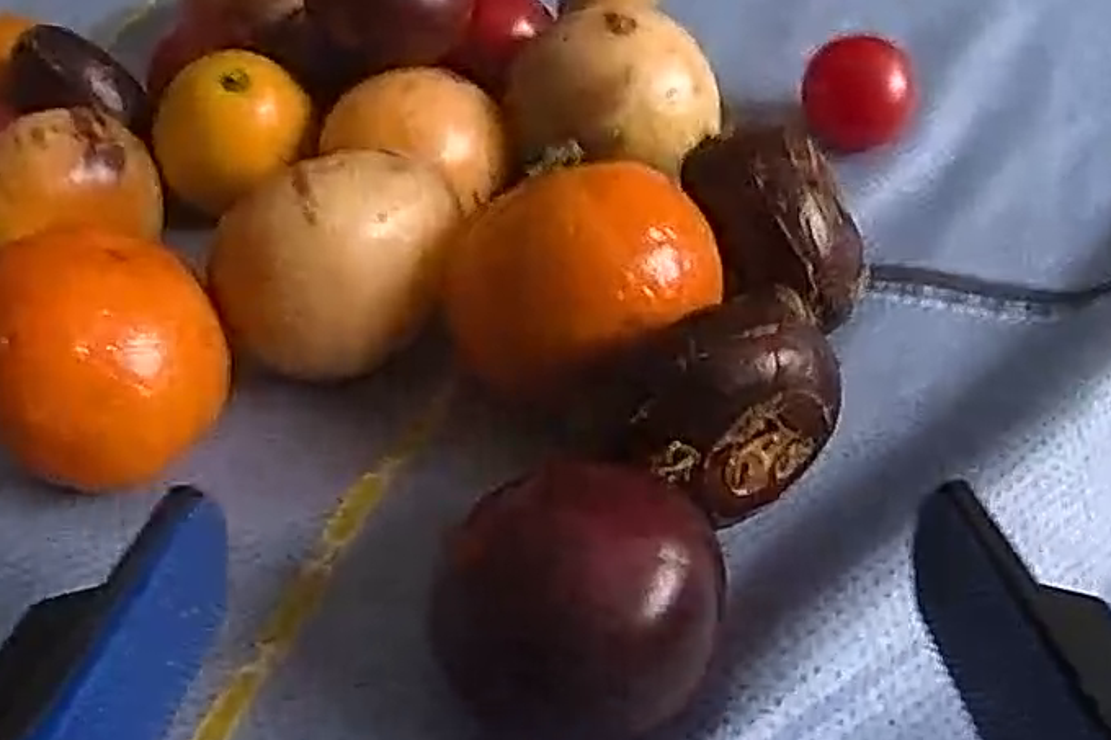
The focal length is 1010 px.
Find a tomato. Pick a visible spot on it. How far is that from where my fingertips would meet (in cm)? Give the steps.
Where the fingertips would meet: at (584, 507), depth ≈ 12.9 cm
Tomato: at (863, 77), depth ≈ 21.8 cm
Ahead = object depth − fingertip depth = 21.8 − 12.9 = 8.9 cm
Right of the fingertips ≈ 6.3 cm
Down from the fingertips ≈ -7.1 cm
Distance = √(ahead² + right² + down²) = √(8.9² + 6.3² + (-7.1)²) = 13.0 cm
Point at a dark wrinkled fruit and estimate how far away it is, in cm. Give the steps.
Pixel: (773, 201)
Edges: (736, 131), (826, 328)
Apparent size = √((826 − 736)² + (328 − 131)²) = 217 px
Physical size ≈ 3.8 cm
Distance from the camera = focal length × physical size ÷ apparent size = 1010 × 3.8 ÷ 217 = 17.7 cm
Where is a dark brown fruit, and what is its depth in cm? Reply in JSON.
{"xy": [582, 585], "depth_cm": 11.5}
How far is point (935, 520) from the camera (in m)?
0.10
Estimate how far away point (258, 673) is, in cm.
13.3
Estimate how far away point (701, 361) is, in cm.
13.8
